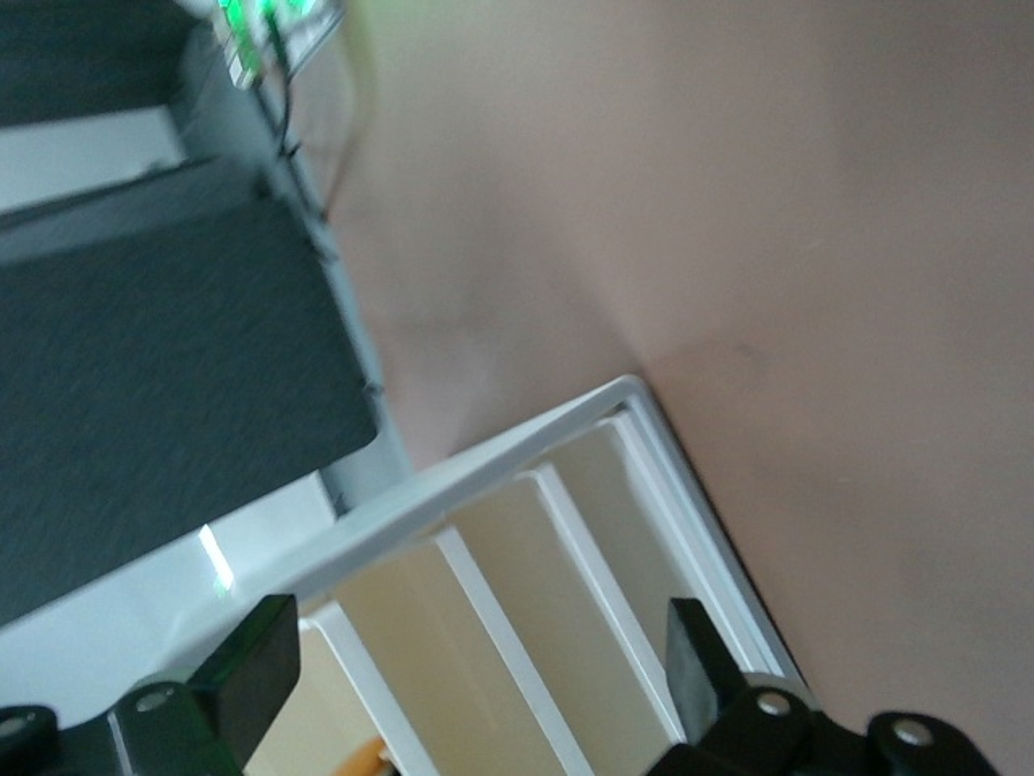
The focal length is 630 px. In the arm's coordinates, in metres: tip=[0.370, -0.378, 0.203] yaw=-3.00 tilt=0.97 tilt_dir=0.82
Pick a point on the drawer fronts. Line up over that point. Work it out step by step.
Drawer fronts: pixel (501, 590)
Going straight down, the gripper lands at: (849, 344)
Gap right in the image ≈ -0.081 m
Gap up in the image ≈ -0.127 m
Image right, in the arm's axes = (cos(yaw), sin(yaw)) = (cos(-3.00), sin(-3.00)) = (-0.990, -0.141)
Image up, in the arm's axes = (-sin(yaw), cos(yaw)) = (0.141, -0.990)
Move = gap right × image right + gap up × image up = -0.081 × (-0.990, -0.141) + (-0.127) × (0.141, -0.990) = (0.062, 0.137) m
New position = tip + move = (0.370, -0.378) + (0.062, 0.137) = (0.432, -0.241) m
Length of the move = √(0.062² + 0.137²) = 0.150 m
Lined up already (within 0.02 m)? 0.150 ≥ 0.02, so no
